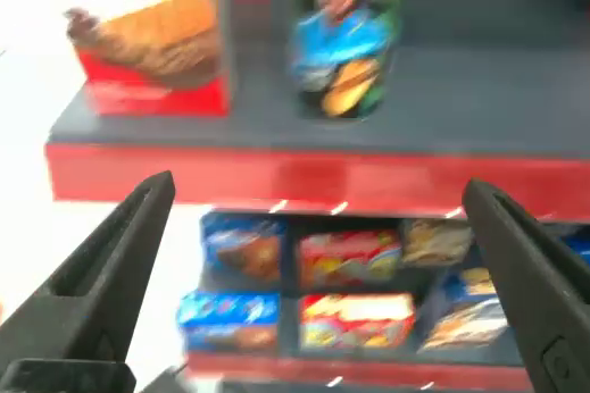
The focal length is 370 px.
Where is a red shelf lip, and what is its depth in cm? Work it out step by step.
Location: (262, 181)
Edges: (348, 213), (350, 152)
Size in the image = √((350 − 348)² + (213 − 152)²) = 61 px
Real size ≈ 4.2 cm
Distance from the camera = focal length × real size / size in the image = 370 × 4.2 / 61 = 25.5 cm
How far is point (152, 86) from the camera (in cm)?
24.5
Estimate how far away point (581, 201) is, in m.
0.241
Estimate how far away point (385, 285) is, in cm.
63.8
